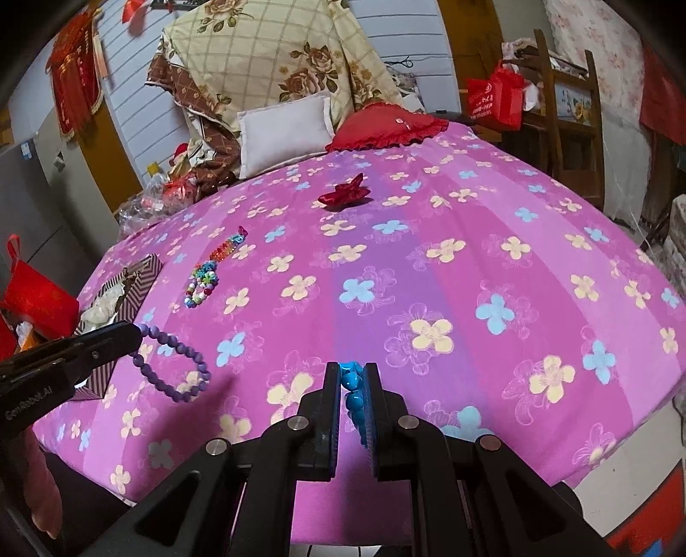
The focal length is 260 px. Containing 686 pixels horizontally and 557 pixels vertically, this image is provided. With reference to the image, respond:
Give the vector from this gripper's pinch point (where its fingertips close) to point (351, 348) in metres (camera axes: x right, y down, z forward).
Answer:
(0.004, 0.001, 0.090)

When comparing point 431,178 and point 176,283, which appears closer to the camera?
point 176,283

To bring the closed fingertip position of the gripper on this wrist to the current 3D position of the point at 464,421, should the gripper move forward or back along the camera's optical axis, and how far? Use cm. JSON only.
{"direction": "forward", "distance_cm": 2.3}

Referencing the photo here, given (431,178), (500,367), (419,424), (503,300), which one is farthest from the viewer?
(431,178)

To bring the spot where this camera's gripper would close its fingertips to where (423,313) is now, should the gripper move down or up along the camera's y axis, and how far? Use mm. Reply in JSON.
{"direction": "up", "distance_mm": 28}

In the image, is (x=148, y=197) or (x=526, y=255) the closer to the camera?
(x=526, y=255)

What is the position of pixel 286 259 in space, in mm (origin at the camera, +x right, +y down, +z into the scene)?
(-79, -59, 343)

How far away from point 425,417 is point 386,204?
0.32 m

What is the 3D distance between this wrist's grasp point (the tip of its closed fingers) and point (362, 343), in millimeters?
92

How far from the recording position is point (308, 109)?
0.89 metres

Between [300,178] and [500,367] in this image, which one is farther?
[300,178]

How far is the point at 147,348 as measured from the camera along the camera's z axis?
0.29 m

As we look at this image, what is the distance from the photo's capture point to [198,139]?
90.3 cm

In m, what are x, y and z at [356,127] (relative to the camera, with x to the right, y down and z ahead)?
(0.035, -0.578, 0.728)

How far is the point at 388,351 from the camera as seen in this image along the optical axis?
0.681 feet

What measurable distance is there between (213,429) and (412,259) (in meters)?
0.26

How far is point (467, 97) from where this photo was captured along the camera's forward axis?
91.2 cm

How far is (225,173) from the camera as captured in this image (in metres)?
0.91

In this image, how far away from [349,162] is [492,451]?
676 mm

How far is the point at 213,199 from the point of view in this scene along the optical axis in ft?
2.40

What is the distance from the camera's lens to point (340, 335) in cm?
23.1

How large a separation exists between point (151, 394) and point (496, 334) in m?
0.36

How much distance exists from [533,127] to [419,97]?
55.0 cm

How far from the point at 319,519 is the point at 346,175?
585 mm

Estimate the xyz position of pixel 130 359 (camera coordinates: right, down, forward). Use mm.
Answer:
(-316, 81, 285)

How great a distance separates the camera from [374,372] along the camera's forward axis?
4.38 inches

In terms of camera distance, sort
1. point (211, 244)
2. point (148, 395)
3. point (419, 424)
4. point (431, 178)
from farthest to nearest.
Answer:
point (211, 244)
point (431, 178)
point (148, 395)
point (419, 424)
